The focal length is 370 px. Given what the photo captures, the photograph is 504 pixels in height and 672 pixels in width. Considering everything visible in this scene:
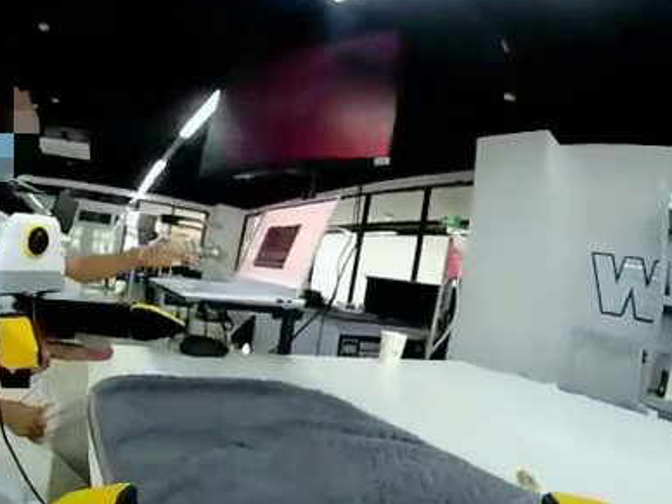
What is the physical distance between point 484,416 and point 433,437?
0.297 feet

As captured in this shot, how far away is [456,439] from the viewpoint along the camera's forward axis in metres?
0.281

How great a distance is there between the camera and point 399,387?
39.6 cm

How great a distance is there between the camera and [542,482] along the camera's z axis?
0.695 feet

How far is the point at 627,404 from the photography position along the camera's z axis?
1.311ft

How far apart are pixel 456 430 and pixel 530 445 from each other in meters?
0.078

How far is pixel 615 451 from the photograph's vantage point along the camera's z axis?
0.260 m

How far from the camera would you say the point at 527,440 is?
28.4 centimetres

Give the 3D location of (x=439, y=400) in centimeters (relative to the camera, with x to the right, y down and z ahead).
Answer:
(11.5, 16.0, 36.8)

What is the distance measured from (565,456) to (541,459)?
0.112 feet

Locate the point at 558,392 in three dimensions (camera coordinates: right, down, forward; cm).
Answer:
(32.7, 18.6, 43.2)

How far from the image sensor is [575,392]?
0.440m

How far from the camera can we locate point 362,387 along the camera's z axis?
38.1 centimetres

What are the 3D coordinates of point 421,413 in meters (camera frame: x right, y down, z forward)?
(0.087, 0.157, 0.331)

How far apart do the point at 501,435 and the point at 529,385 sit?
0.203 meters

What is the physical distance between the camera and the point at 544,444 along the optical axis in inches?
10.92
